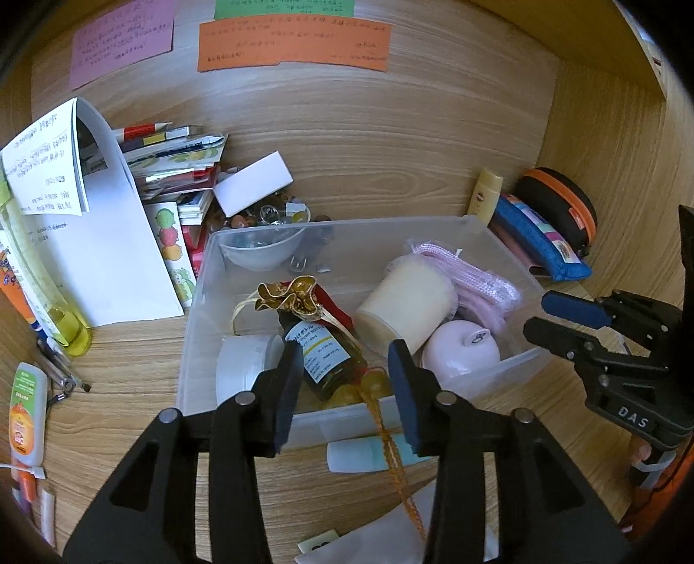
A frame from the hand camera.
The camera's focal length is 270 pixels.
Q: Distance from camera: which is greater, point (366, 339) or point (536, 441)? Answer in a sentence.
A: Ranking point (366, 339) and point (536, 441) by depth, the farther comes out as point (366, 339).
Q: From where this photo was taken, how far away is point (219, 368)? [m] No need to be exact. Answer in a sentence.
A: The distance from the camera to point (219, 368) is 0.12 meters.
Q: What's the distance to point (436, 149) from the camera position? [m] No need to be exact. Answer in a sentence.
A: Along the camera's viewing axis, point (436, 149) is 0.32 meters out.
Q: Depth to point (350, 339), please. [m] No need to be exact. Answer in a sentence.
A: Point (350, 339) has a depth from the camera of 0.17 meters.
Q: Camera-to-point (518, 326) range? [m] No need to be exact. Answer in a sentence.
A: Looking through the camera, point (518, 326) is about 0.20 meters away.
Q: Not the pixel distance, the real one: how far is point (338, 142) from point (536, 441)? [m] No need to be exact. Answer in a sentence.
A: Going straight from point (338, 142) to point (536, 441) covers 0.32 meters.
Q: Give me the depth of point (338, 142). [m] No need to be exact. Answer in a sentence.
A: In this image, the depth of point (338, 142) is roughly 0.28 meters.
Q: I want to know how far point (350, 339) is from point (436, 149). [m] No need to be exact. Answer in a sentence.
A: The real-world distance between point (350, 339) and point (436, 149) is approximately 0.29 meters.
